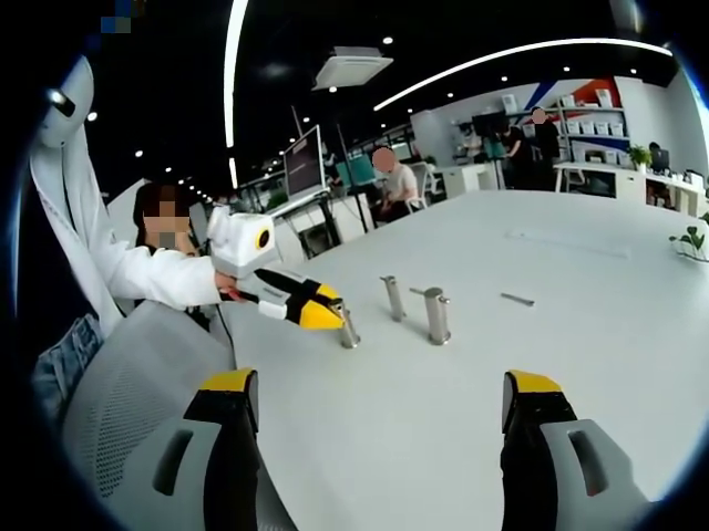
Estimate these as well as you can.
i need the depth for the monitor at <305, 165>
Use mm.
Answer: Approximately 821 mm.
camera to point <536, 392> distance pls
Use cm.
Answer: I'd estimate 7.1 cm.
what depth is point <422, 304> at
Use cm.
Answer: I'd say 32.5 cm.
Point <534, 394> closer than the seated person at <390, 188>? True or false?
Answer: True
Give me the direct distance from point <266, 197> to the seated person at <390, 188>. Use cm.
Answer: 325.5 cm or so.
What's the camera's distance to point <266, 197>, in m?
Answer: 4.496 m.
